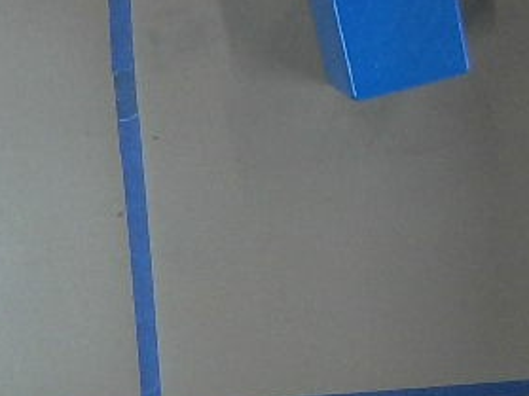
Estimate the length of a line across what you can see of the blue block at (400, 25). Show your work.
Real size: about 5.8 cm
Edges: (321, 44), (462, 12)
Apparent size = sqrt((462 - 321)^2 + (44 - 12)^2) = 145 px
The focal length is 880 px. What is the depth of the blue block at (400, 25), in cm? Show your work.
Distance = focal length * real size / apparent size = 880 * 5.8 / 145 = 35.2 cm
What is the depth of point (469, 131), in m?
0.41
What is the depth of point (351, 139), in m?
0.41
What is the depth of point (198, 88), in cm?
41.0
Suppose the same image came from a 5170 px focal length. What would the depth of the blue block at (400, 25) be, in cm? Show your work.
Distance = focal length * real size / apparent size = 5170 * 5.8 / 145 = 206.8 cm
